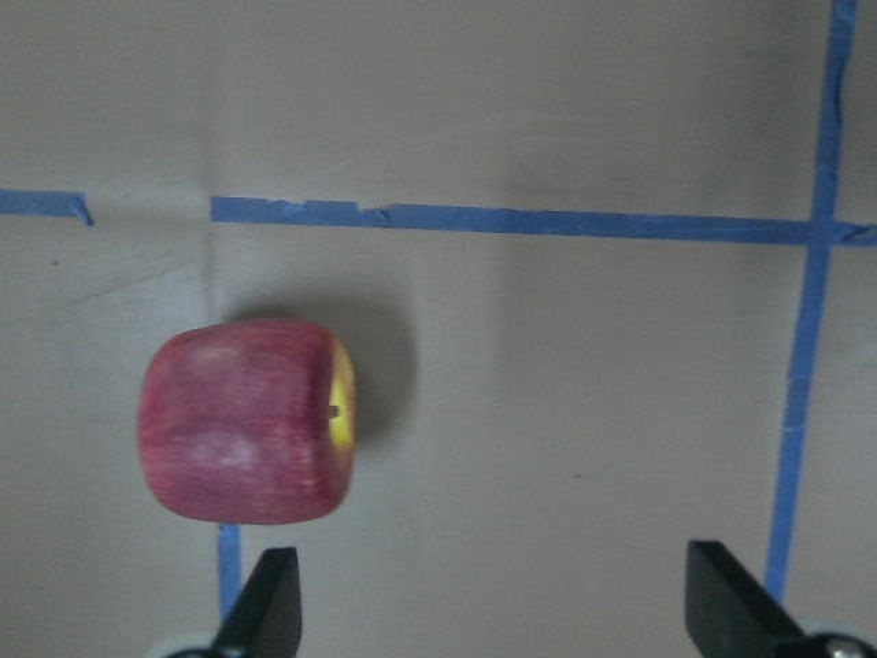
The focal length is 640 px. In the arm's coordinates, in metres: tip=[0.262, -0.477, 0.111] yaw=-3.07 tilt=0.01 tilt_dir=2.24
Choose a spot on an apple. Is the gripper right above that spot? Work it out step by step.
Apple: at (248, 403)
Spot straight below the gripper: (468, 431)
Error right in the image ≈ -0.074 m
Error up in the image ≈ 0.029 m
Image right, in the arm's axes = (cos(yaw), sin(yaw)) = (cos(-3.07), sin(-3.07)) = (-0.997, -0.072)
Image up, in the arm's axes = (-sin(yaw), cos(yaw)) = (0.072, -0.997)
Move = error right × image right + error up × image up = -0.074 × (-0.997, -0.072) + 0.029 × (0.072, -0.997) = (0.076, -0.024) m
New position = tip + move = (0.262, -0.477) + (0.076, -0.024) = (0.338, -0.501) m
Distance to move = √(0.076² + (-0.024)²) = 0.080 m
Lined up (within 0.02 m)? 0.080 ≥ 0.02, so no
